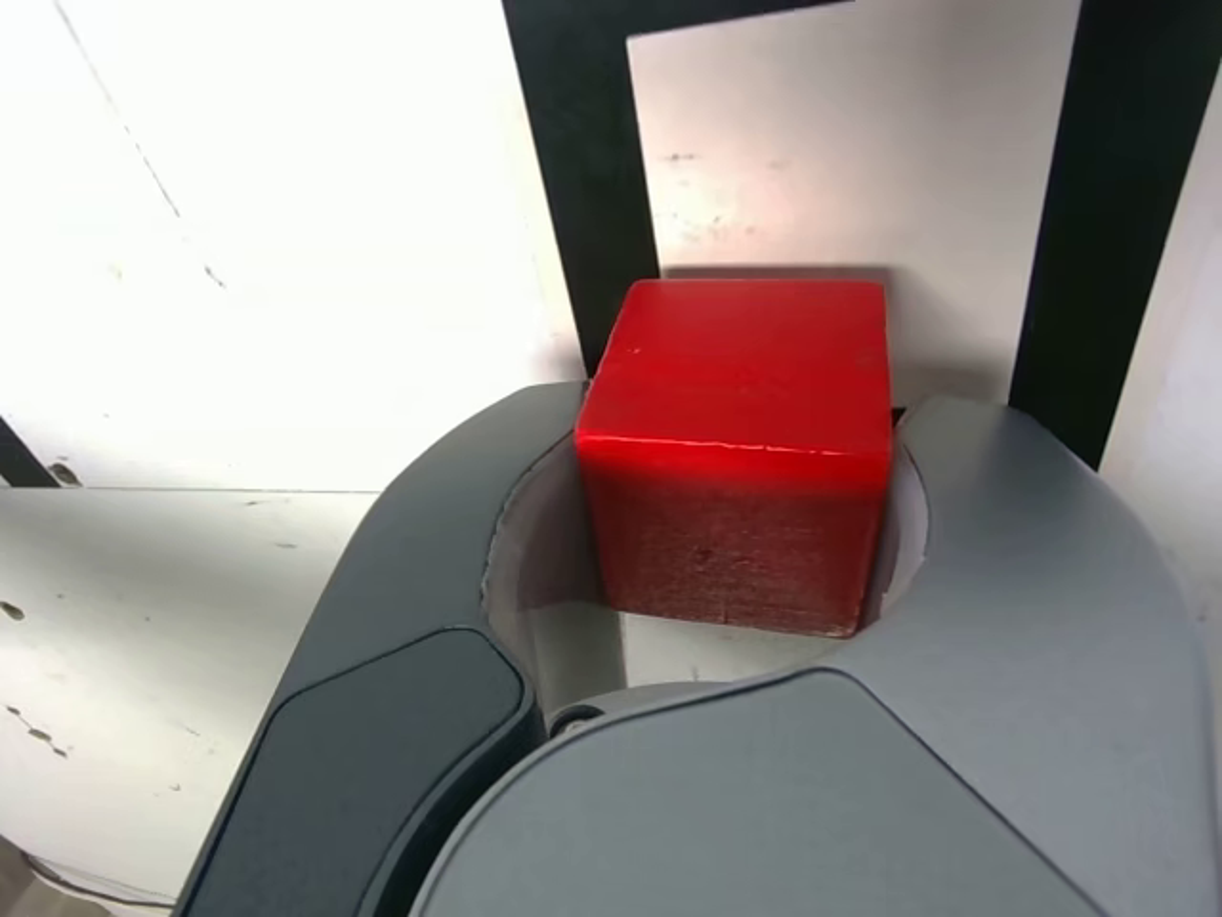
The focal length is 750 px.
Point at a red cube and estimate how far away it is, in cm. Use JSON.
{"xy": [741, 444], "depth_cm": 9.5}
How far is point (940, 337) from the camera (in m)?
0.13
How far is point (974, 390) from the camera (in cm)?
13.6
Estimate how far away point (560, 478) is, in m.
0.10
